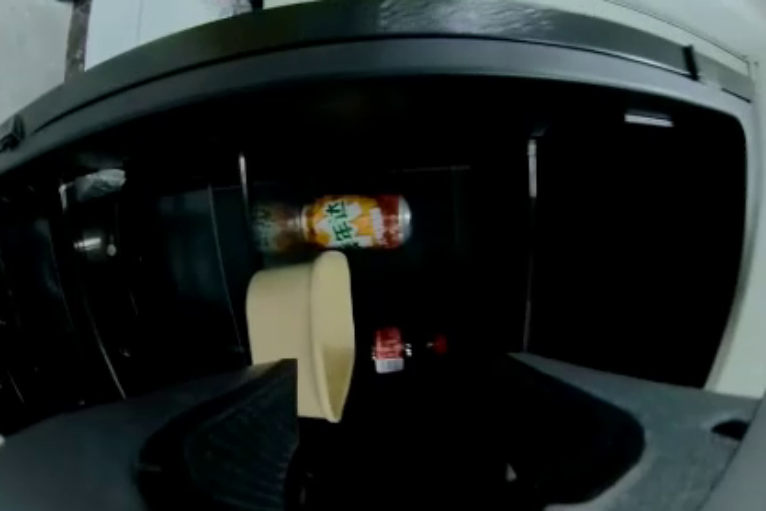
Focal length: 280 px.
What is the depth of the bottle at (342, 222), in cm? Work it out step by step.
Physical size ≈ 18.5 cm
Endpoints: (252, 227), (412, 219)
Size in the image = sqrt((412 - 252)^2 + (227 - 219)^2) = 160 px
Depth = focal length * physical size / size in the image = 280 * 18.5 / 160 = 32.4 cm
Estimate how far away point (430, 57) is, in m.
0.095
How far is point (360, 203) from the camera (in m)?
0.305
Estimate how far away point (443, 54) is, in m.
0.095
